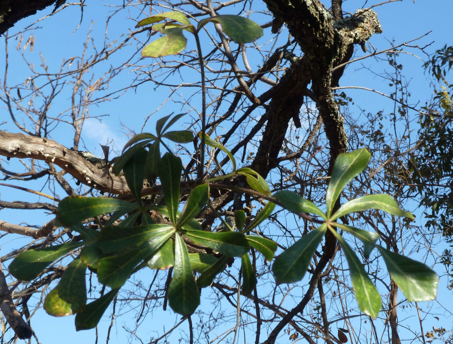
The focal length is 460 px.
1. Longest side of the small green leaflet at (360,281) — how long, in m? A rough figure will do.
0.08 m
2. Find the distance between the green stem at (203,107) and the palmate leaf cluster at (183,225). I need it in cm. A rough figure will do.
12 cm
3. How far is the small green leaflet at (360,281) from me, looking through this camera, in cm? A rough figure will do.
40 cm
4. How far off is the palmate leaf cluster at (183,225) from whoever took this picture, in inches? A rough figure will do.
18 in
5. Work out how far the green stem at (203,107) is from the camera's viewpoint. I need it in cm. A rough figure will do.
46 cm
